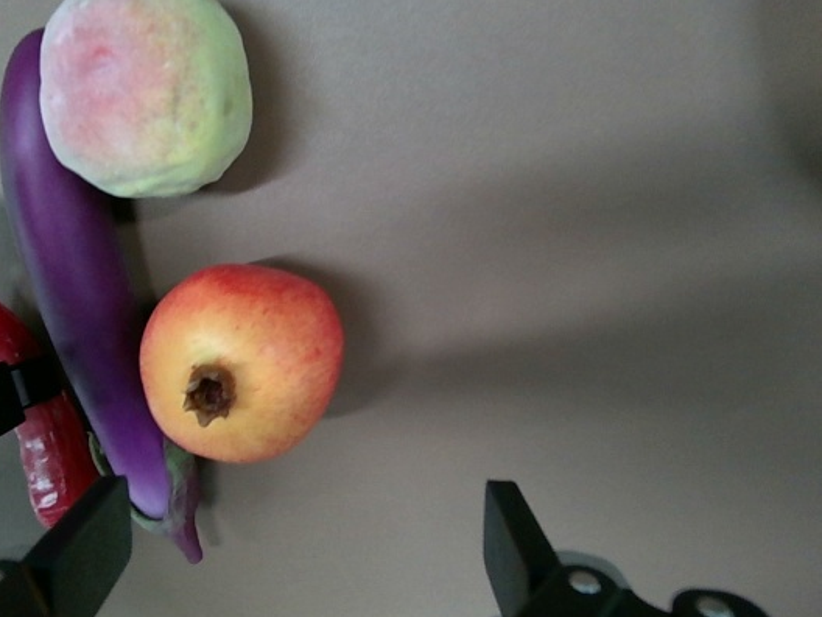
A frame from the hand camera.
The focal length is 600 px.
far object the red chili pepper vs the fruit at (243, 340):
the red chili pepper
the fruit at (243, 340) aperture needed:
7 centimetres
